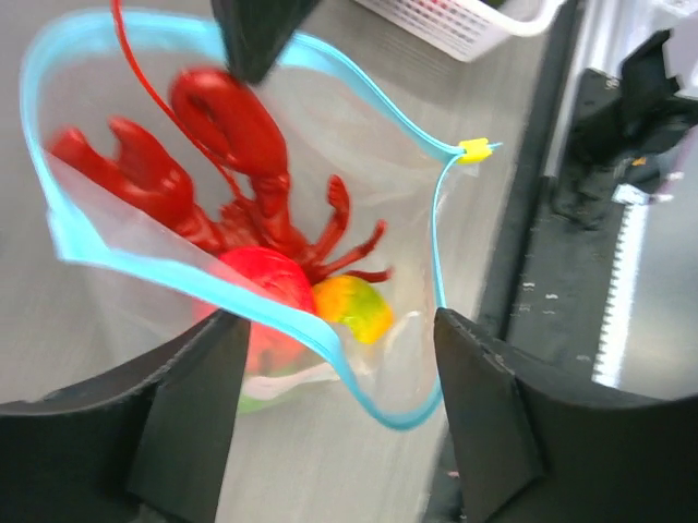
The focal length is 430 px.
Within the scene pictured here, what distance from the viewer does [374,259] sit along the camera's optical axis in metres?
0.416

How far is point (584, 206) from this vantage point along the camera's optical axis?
47.5cm

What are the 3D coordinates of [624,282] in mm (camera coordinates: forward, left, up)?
(476, -308, -21)

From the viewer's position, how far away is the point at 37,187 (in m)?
0.374

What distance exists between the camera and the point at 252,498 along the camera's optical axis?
0.361 metres

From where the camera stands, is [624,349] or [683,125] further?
[624,349]

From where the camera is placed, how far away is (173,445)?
0.284ft

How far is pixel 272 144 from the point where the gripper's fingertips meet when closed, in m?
0.092

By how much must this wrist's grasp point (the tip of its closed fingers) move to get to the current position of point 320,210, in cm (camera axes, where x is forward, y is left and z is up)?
(27.3, 2.6, 7.0)

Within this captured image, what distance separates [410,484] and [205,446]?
0.338 meters

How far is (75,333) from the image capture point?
358 mm

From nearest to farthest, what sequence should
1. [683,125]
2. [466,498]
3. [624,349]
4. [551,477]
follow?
[551,477] < [466,498] < [683,125] < [624,349]

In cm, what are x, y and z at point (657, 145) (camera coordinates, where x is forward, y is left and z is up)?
(40.2, -29.2, 11.3)

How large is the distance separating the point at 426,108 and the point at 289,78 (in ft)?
0.498

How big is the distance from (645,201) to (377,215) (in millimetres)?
332

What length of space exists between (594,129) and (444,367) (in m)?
0.438

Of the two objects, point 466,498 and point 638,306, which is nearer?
point 466,498

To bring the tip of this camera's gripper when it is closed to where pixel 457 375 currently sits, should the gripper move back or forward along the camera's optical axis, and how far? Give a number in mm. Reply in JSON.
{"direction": "back", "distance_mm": 29}

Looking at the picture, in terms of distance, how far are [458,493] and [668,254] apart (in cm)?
36.5

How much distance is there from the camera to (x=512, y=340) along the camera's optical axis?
43.8cm

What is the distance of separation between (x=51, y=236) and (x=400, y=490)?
0.383 m

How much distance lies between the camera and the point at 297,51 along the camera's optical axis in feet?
0.574

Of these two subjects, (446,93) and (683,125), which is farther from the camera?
(446,93)

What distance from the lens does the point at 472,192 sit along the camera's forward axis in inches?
18.18

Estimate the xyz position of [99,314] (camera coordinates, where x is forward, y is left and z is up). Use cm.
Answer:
(36.5, 21.5, -4.3)

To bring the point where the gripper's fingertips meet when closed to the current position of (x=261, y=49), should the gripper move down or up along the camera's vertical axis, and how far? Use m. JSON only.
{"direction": "up", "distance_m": 0.100}

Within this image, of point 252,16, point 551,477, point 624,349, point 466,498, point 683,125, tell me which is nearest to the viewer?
point 551,477
